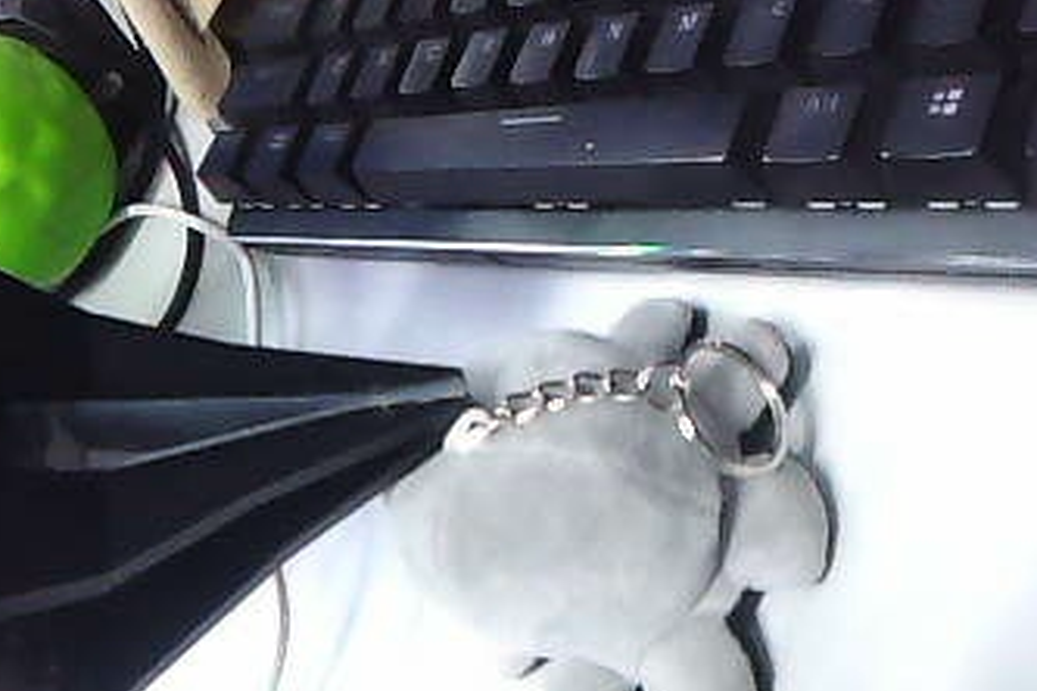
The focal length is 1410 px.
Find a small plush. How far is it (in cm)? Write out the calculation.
Pixel: (587, 530)
Opposite edges: (429, 587), (821, 497)
Size in pixels = sqrt((821 - 429)**2 + (587 - 497)**2) = 402 px
Actual size ~ 6.8 cm
Depth = focal length * actual size / size in pixels = 1410 * 6.8 / 402 = 23.9 cm
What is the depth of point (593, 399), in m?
0.231
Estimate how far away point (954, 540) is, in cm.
23.1
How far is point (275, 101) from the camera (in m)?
0.358
